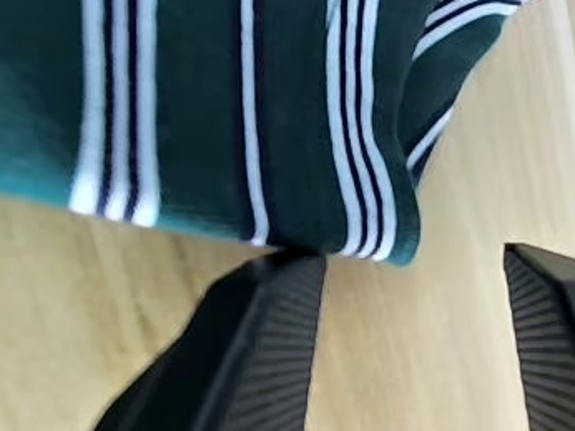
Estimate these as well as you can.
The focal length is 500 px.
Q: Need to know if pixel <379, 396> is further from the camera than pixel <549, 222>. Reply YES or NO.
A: NO
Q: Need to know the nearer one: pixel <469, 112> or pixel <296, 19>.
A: pixel <296, 19>
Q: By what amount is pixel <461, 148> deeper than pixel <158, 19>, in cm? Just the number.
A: 3.9
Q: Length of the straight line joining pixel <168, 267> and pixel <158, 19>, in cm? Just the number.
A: 4.5
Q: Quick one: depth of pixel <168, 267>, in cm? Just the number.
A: 10.2
